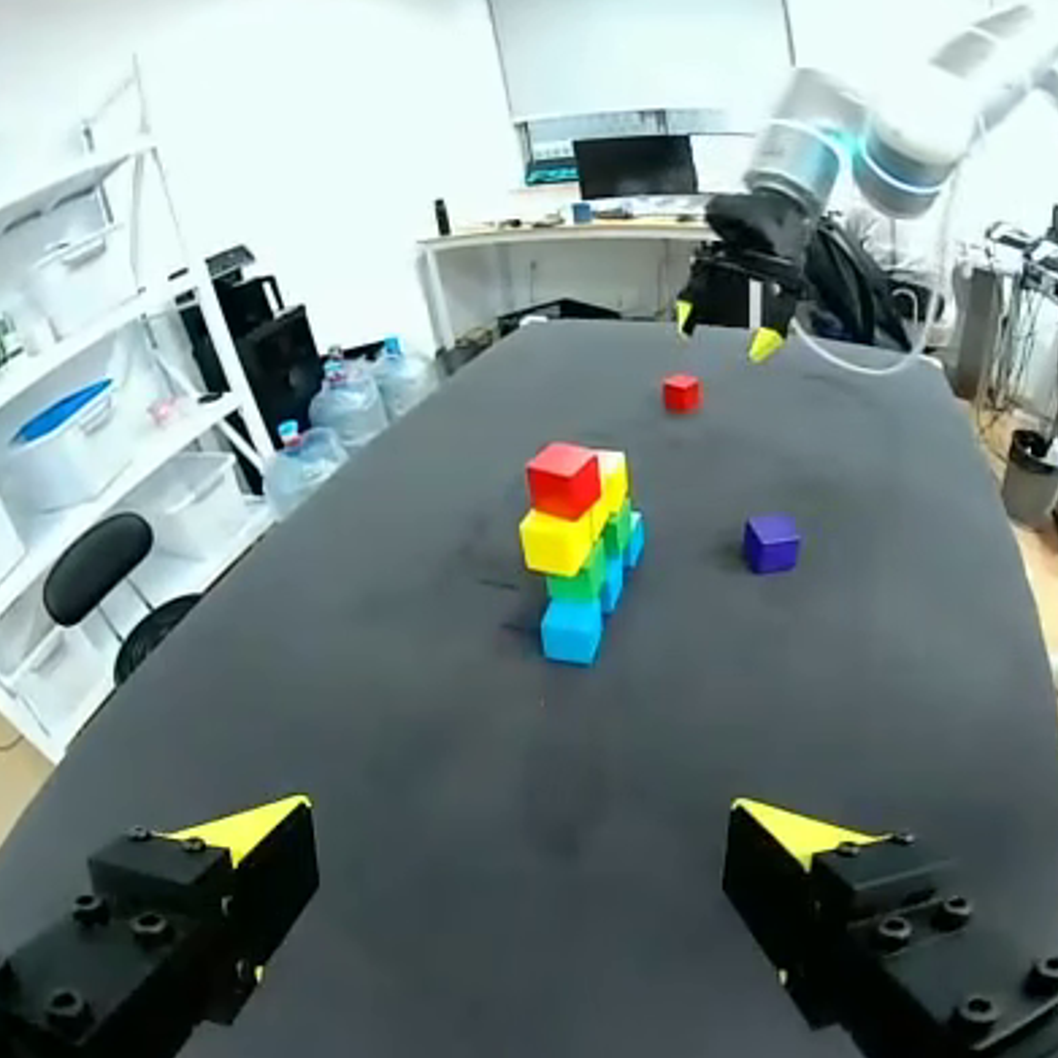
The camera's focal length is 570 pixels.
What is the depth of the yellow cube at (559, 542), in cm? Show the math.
True span: about 4.1 cm
Opposite edges: (523, 545), (594, 541)
Span in the image = sqrt((594 - 523)^2 + (545 - 541)^2) = 71 px
Depth = focal length * true span / span in the image = 570 * 4.1 / 71 = 32.9 cm
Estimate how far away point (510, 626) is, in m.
0.390
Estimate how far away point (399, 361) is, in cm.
196.9
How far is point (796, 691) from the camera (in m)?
0.311
